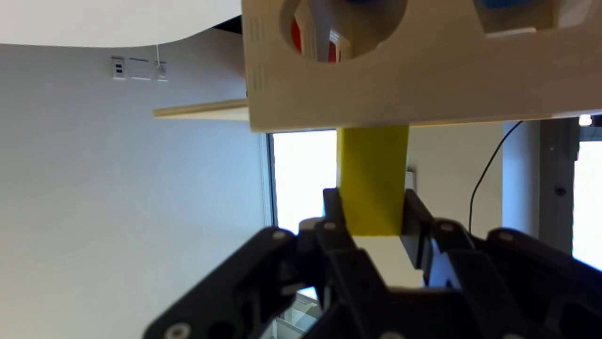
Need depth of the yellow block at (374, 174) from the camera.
6.0 in
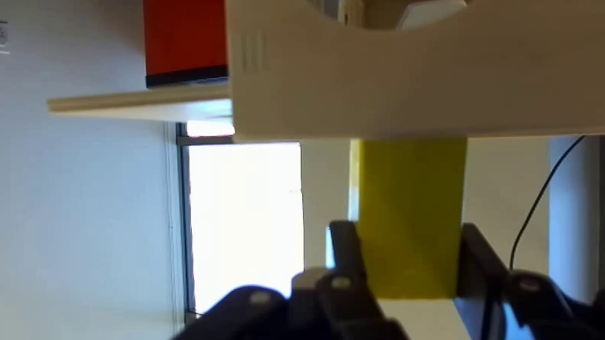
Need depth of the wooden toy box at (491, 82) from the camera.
4.5 in
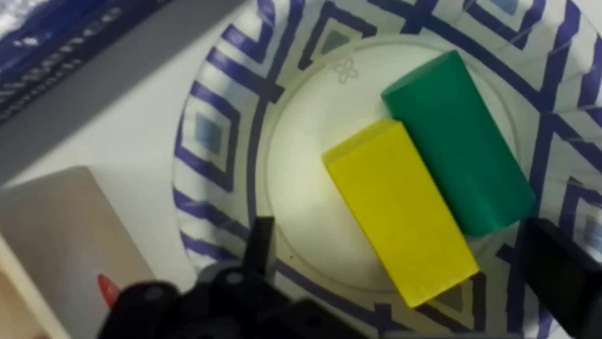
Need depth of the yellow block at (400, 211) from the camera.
6.2 in
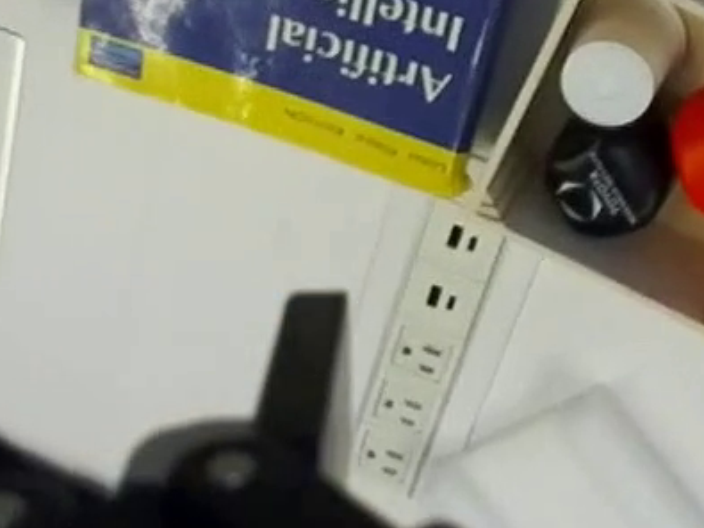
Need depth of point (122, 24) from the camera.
22.6 in
